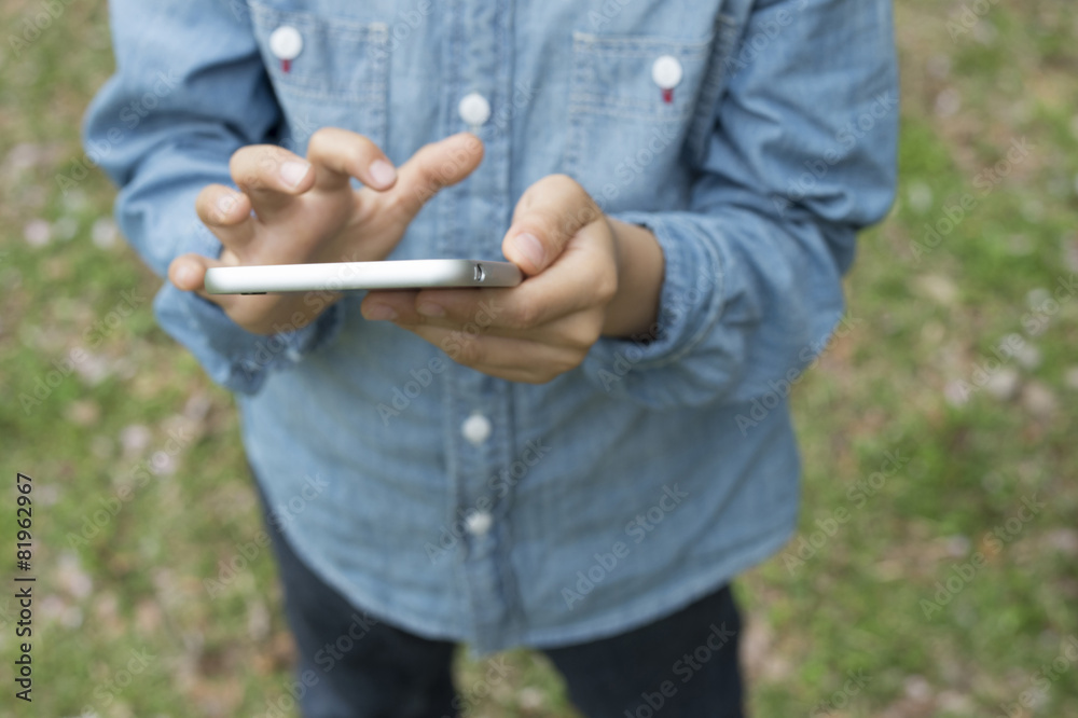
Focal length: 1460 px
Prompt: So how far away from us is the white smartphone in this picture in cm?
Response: The white smartphone sits about 60.7 centimeters away.

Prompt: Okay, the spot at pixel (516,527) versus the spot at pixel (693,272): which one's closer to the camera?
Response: The spot at pixel (693,272) is closest.

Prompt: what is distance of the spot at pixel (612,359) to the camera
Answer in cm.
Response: Around 78.4 centimeters.

